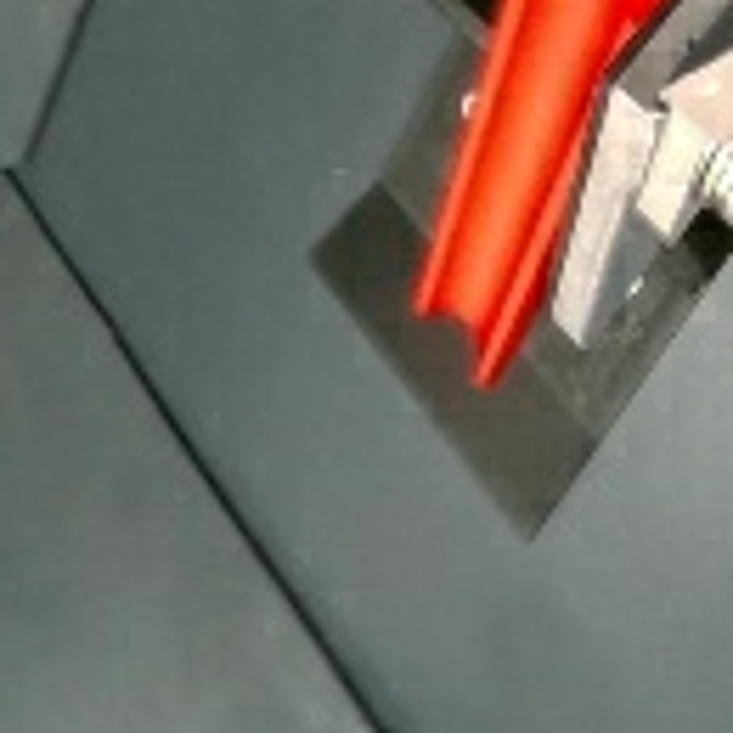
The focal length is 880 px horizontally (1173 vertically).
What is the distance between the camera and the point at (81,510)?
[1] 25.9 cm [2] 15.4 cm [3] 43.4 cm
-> 3
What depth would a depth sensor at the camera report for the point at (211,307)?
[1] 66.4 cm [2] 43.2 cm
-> 2
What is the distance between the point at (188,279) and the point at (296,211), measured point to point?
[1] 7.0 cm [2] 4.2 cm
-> 1
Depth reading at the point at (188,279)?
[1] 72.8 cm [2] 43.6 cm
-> 2
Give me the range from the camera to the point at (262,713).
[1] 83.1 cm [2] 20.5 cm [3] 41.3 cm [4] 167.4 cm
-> 3
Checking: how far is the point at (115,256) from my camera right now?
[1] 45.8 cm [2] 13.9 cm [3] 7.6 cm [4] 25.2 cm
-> 1
